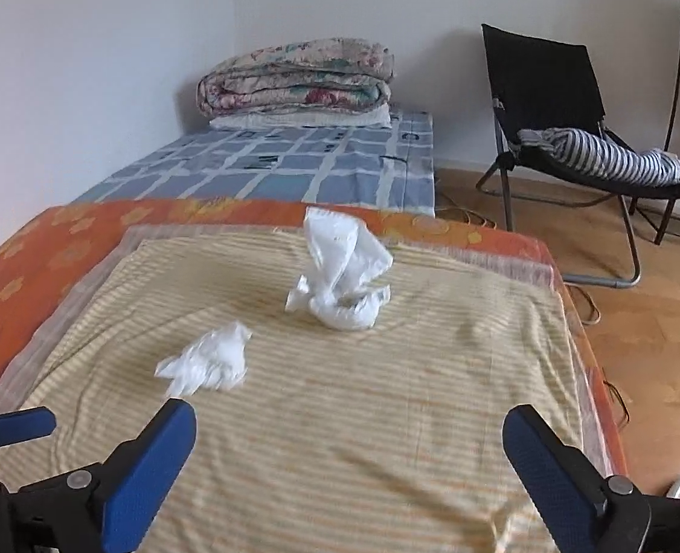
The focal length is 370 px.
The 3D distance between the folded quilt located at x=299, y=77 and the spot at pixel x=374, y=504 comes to 131.8 cm.
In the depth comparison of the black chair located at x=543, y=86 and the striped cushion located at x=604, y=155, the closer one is the striped cushion.
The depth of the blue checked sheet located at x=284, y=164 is 91.9 cm.
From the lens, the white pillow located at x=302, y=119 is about 127.6 cm away.
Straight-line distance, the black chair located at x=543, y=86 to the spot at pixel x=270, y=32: 129.4 cm.
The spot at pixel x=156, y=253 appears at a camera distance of 49.2 cm.
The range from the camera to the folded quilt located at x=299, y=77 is 119.5 cm.
